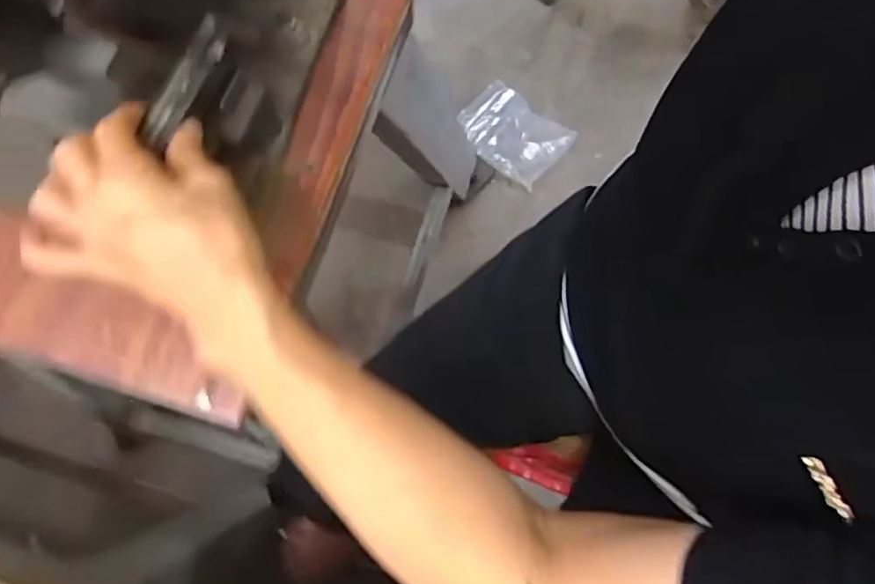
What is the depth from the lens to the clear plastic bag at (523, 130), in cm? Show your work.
Opposite edges: (468, 105), (555, 164)
Real size across the view: about 21.8 cm
Size in pixels = sqrt((555 - 468)^2 + (164 - 105)^2) = 105 px
Focal length: about 580 px
Depth = focal length * real size / size in pixels = 580 * 21.8 / 105 = 120.4 cm
